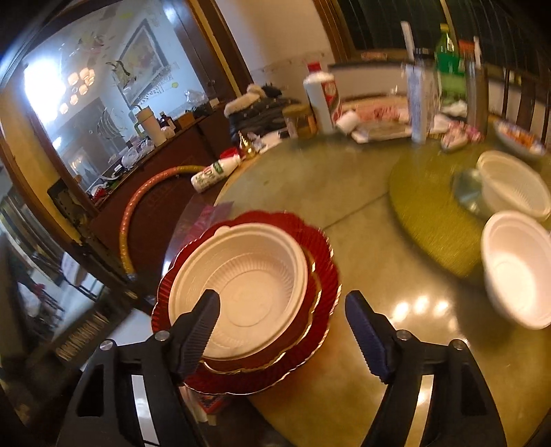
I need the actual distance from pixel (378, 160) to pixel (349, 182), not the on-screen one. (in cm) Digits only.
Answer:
8.3
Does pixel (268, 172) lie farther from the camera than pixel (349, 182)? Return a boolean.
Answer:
true
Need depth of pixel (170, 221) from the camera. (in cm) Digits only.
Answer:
108.0
